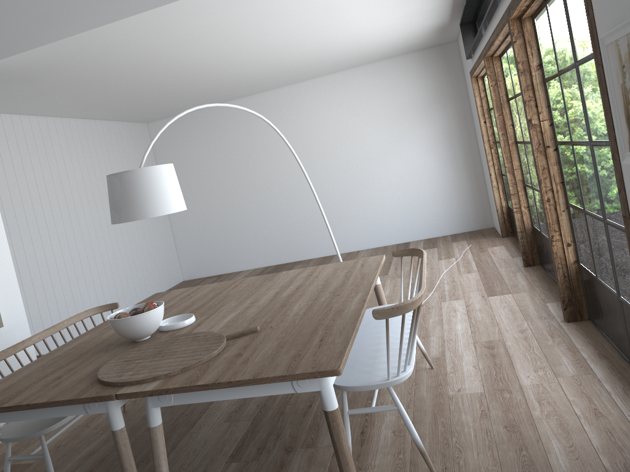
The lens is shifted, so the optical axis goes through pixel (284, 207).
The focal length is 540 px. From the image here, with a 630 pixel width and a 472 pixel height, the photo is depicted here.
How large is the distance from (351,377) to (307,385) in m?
0.60

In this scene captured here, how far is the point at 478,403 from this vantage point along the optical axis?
3.00 metres

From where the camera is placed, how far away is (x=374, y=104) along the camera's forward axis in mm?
8425

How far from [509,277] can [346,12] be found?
9.93ft

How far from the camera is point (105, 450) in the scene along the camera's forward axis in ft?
11.3

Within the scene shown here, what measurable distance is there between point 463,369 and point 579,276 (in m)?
1.12

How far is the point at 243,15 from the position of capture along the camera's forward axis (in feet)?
15.0

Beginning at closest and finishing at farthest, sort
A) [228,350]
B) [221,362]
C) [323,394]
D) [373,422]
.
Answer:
[323,394], [221,362], [228,350], [373,422]

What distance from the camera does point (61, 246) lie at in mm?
6775

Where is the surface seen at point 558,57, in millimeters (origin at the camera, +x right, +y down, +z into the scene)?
(1645, -897, 3260)

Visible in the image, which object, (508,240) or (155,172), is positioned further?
(508,240)

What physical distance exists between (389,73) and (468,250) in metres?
3.03

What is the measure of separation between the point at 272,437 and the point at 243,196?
6.25 meters

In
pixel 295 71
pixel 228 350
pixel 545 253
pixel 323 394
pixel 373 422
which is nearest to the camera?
pixel 323 394

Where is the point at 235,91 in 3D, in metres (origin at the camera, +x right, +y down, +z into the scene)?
(-0.73, -1.75, 8.28)

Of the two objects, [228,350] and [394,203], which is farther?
[394,203]

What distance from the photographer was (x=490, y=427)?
2736 mm

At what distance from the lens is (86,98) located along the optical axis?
6.45 metres

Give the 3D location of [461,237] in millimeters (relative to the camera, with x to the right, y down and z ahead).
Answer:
(2600, 448, 7932)

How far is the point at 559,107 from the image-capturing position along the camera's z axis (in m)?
3.47

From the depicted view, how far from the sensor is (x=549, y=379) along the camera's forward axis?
10.2 ft

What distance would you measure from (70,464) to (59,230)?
13.0 feet
